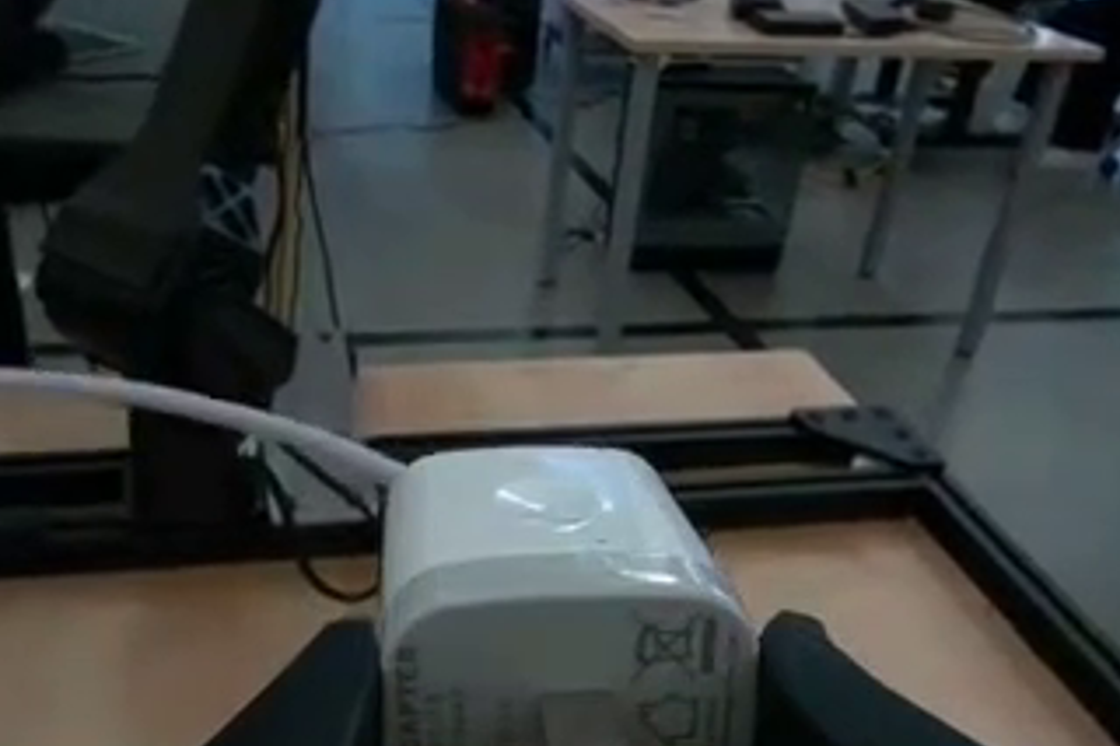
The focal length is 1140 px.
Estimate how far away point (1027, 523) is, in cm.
218.6
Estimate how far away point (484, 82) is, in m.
4.223
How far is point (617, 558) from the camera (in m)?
0.093
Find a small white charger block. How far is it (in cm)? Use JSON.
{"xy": [561, 593], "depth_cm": 9.0}
